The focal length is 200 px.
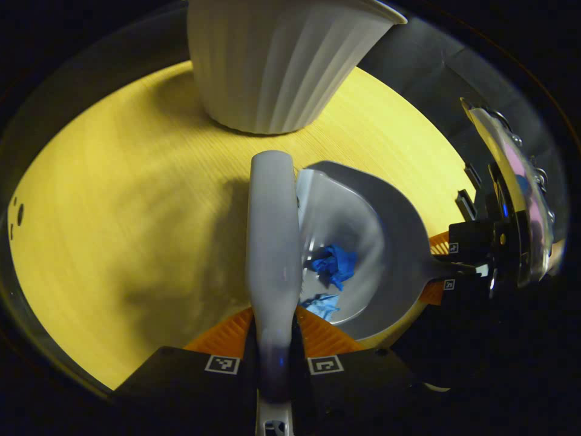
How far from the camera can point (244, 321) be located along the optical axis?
11.5cm

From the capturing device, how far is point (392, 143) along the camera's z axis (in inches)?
11.00

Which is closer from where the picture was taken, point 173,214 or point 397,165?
point 173,214

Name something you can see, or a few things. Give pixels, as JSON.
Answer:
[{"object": "dustpan", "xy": [373, 266]}]

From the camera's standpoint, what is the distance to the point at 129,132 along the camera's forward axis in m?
0.192

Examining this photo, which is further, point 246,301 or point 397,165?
point 397,165

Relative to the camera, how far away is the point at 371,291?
219 millimetres

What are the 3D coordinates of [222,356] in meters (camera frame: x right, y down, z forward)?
(-0.031, 0.076, 0.066)

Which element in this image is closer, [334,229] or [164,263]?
[164,263]

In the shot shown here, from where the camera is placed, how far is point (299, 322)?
116 mm

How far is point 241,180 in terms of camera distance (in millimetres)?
215

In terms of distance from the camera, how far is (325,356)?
70 millimetres

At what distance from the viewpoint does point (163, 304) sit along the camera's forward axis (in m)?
0.165

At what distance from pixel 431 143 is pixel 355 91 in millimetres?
207

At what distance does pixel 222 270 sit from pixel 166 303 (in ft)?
0.280

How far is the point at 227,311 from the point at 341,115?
357mm

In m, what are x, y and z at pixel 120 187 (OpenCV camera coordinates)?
(-0.221, -0.048, 0.177)

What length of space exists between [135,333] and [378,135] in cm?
49.7
